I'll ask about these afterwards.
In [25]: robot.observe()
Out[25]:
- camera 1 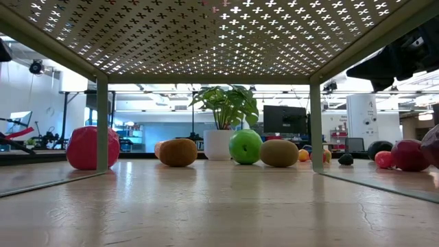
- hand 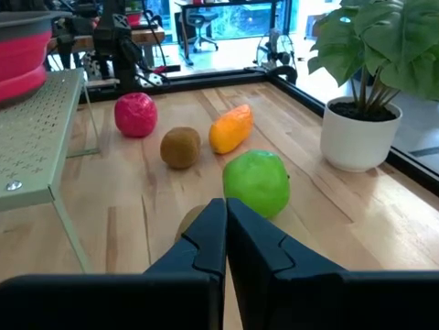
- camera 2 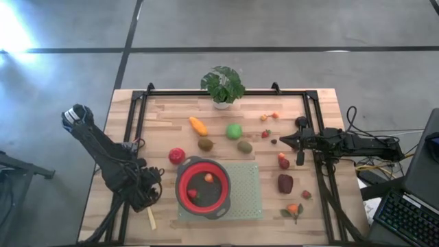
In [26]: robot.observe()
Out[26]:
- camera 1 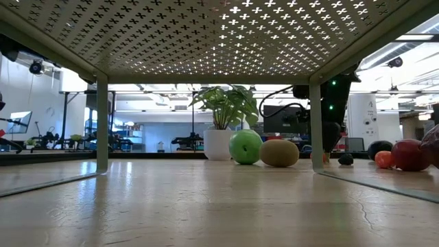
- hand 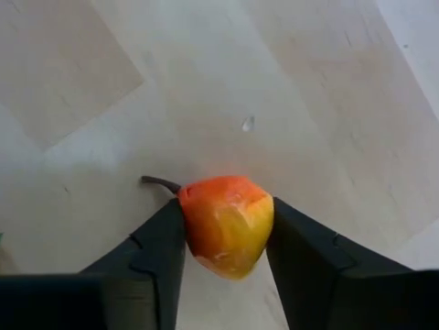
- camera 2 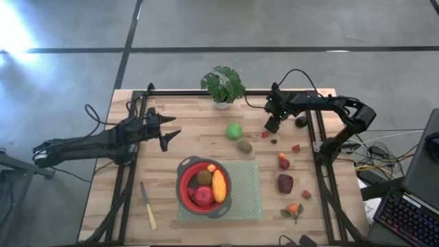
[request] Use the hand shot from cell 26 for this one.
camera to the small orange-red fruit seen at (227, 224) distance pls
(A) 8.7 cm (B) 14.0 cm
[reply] (A)
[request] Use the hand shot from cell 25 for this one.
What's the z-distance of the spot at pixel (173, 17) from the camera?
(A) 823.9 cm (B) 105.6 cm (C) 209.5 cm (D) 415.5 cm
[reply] (D)
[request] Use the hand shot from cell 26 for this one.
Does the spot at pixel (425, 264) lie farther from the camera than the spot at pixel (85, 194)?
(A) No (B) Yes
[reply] (B)
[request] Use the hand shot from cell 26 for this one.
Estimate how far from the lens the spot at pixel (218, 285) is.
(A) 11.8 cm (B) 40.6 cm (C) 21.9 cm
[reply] (A)
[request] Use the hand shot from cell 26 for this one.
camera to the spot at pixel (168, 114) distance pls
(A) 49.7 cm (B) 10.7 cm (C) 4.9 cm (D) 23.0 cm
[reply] (B)
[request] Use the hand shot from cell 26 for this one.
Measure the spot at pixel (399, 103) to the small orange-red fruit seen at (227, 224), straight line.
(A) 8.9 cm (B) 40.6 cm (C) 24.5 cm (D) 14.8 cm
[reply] (A)
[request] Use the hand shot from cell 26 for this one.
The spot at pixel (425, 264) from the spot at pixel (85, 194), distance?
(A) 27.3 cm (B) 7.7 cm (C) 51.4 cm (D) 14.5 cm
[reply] (D)
